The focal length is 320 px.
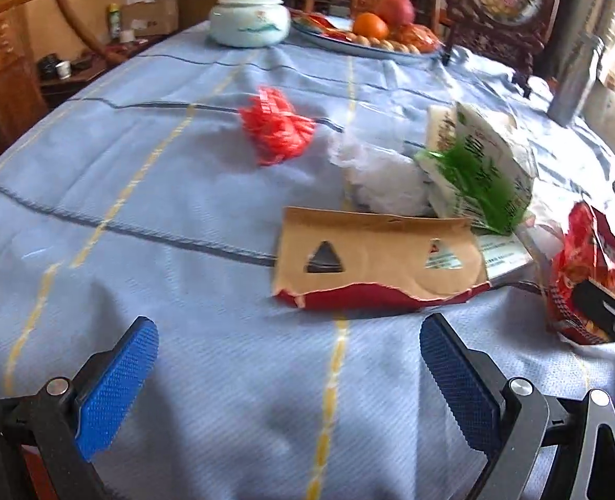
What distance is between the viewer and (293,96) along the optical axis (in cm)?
32.9

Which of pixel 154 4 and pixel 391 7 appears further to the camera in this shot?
pixel 154 4

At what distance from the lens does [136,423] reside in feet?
0.339

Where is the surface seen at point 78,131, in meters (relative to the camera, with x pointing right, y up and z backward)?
(-0.223, 0.112, -0.242)

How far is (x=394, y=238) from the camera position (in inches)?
7.20

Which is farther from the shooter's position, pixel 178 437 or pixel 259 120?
pixel 259 120

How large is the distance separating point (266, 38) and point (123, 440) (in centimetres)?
54.1

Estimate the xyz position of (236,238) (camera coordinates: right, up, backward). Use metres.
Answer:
(-0.043, 0.006, -0.190)

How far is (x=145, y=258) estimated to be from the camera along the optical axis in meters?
0.172

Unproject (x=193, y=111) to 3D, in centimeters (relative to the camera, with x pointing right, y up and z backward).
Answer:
(-11.2, 13.7, -28.6)

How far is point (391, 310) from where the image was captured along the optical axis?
0.158 meters

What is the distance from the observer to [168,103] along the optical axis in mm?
289

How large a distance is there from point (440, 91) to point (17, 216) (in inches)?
21.01

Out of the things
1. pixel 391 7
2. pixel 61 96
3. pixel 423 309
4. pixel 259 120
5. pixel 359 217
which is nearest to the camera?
pixel 423 309

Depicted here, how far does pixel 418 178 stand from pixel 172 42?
49.7 cm

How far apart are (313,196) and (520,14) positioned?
703mm

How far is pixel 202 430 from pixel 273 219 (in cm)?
13.6

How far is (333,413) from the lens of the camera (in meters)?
0.117

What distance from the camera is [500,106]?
44.5 cm

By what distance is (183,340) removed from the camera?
0.123 meters

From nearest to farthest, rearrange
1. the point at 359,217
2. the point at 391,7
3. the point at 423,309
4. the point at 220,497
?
the point at 220,497 < the point at 423,309 < the point at 359,217 < the point at 391,7

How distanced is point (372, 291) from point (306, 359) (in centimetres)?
4.7

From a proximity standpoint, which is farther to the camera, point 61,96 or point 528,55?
point 61,96
